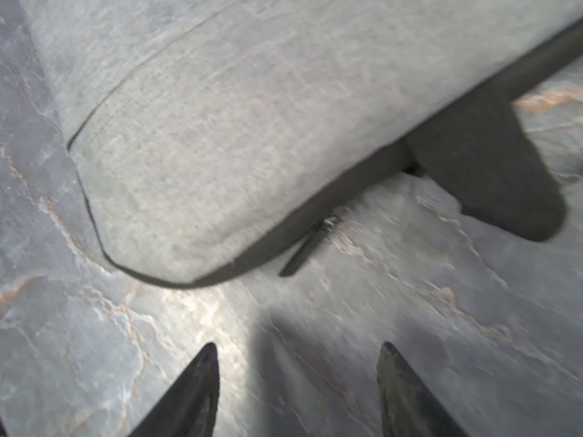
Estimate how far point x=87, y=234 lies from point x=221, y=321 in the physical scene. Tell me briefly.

7.8 cm

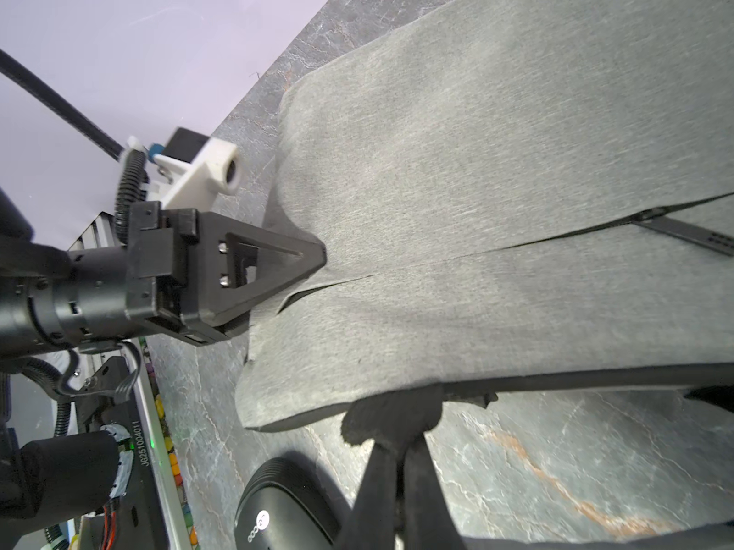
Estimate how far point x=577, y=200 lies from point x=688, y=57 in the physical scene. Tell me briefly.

8.7 cm

